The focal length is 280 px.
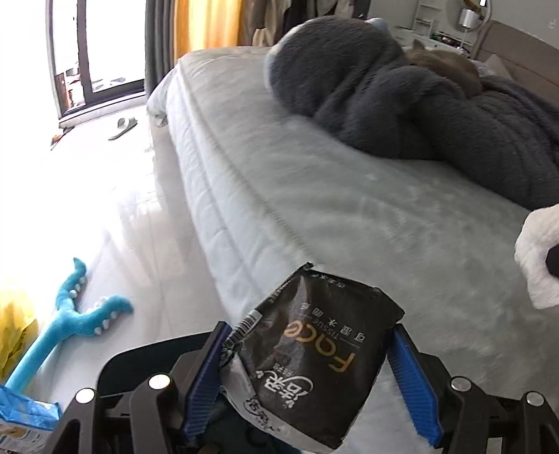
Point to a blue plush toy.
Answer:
(66, 318)

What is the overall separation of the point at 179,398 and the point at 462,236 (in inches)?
10.15

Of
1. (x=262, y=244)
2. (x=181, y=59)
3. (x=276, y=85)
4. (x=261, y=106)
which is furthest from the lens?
(x=181, y=59)

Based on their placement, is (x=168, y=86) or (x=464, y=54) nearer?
(x=168, y=86)

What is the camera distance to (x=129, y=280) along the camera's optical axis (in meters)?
0.68

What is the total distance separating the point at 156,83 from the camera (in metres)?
1.48

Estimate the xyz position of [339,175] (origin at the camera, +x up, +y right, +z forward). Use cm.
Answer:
(5.2, 6.0, 27.4)

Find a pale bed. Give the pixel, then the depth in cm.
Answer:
[380, 236], 21.1 cm

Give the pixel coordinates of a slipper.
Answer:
[123,127]

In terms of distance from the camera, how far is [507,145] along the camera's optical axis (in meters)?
0.29

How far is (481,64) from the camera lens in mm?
1108

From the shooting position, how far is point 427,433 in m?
0.06

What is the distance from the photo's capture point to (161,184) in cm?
99.5

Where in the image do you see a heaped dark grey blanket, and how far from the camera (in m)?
(471, 136), 0.281 m

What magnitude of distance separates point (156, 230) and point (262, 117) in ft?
1.92

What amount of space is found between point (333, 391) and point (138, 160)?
1.28 metres

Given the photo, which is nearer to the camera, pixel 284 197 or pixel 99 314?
pixel 284 197

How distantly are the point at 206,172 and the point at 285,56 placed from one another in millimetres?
199

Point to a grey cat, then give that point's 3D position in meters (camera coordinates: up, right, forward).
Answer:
(444, 63), at (0.309, 0.284, 0.381)

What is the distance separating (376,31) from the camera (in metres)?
0.31

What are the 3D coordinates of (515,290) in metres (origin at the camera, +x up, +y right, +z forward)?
(-0.050, 0.202, 0.173)

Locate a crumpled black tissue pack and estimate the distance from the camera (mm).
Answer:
[312,377], 83 mm

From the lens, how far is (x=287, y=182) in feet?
0.89
